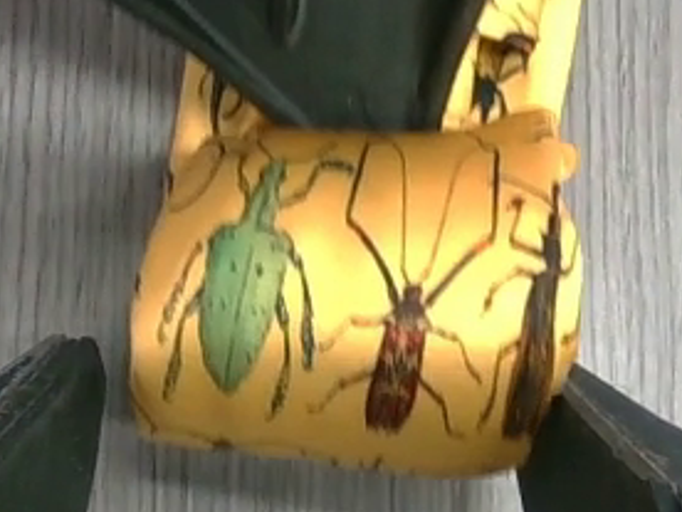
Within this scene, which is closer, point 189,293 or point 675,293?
point 189,293

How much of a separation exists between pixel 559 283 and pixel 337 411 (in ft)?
0.102

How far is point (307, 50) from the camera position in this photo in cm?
12.2

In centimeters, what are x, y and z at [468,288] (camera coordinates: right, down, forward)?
(1.5, 0.4, 11.7)

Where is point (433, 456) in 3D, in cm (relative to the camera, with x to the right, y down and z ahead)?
(1.2, 2.5, 12.2)

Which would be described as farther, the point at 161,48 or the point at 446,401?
the point at 161,48

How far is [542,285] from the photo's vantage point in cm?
11.7

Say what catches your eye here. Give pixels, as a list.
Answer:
- yellow tie [362,305]

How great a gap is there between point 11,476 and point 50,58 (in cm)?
7.7

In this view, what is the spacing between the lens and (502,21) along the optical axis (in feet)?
0.440

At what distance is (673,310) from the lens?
17.0 cm

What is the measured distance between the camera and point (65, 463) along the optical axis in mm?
129

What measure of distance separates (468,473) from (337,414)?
0.019 meters

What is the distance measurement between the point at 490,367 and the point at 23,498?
0.056 meters

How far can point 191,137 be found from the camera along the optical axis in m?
0.138

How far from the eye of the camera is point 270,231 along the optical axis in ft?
0.390

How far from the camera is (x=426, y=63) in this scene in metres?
0.123
